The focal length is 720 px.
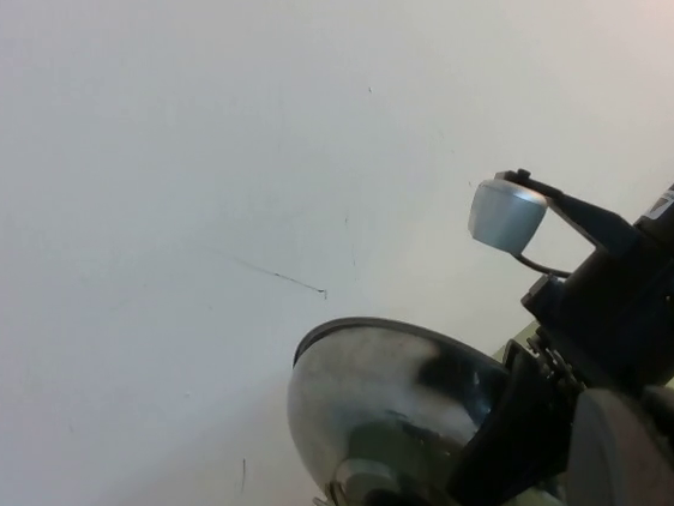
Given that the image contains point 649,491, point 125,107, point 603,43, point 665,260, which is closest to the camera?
point 649,491

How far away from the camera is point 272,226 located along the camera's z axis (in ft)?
1.77

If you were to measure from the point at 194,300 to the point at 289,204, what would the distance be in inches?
3.95

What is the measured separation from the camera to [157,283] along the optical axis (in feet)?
1.61

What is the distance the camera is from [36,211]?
0.42 metres

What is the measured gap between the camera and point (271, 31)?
0.48m

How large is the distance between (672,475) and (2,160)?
1.281ft

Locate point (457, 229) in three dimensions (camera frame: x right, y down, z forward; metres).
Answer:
(0.115, -0.022, 0.689)

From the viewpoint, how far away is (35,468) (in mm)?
468

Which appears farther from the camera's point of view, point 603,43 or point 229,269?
point 603,43

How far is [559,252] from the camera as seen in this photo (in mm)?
818

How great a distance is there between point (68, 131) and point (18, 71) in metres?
0.04

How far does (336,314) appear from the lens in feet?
2.01

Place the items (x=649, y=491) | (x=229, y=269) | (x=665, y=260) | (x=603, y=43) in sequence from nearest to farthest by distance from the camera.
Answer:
(x=649, y=491)
(x=665, y=260)
(x=229, y=269)
(x=603, y=43)

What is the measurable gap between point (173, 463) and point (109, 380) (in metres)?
0.10

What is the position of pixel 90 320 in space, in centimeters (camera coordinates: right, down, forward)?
(-15.7, 4.3, 46.5)

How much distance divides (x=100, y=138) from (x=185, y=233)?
0.298ft

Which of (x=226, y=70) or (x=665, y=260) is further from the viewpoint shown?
(x=226, y=70)

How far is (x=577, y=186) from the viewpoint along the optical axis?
80.7 centimetres

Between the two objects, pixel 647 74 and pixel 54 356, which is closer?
pixel 54 356

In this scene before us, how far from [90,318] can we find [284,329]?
16.4 centimetres

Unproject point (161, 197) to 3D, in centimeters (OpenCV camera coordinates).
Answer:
(-11.3, -3.6, 47.0)

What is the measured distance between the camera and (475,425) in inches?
13.73
